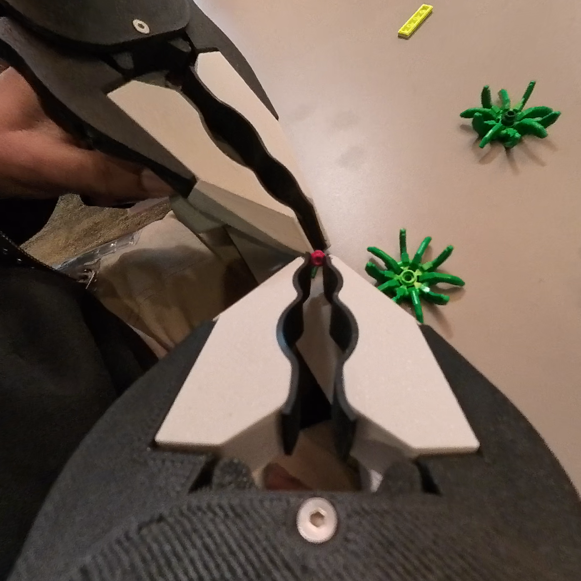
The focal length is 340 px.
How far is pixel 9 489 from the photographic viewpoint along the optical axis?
0.117 metres

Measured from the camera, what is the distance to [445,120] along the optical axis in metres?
0.185

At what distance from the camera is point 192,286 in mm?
233

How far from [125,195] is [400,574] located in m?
0.170

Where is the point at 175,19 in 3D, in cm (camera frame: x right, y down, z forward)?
(-4.6, -11.3, 14.3)

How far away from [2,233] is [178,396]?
0.656 feet

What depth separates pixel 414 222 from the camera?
16.5 centimetres

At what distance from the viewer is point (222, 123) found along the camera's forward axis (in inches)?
6.11

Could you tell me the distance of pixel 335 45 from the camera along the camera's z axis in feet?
0.766

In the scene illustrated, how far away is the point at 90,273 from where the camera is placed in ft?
0.854

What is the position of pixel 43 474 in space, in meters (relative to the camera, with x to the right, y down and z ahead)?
(-0.082, 0.062, 0.123)

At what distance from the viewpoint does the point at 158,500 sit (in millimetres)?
58

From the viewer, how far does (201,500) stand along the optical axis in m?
0.054

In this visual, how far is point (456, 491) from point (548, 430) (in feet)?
0.309

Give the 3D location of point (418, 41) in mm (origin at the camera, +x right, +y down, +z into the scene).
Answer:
(87, -167, 215)

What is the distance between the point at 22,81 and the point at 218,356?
0.522 feet
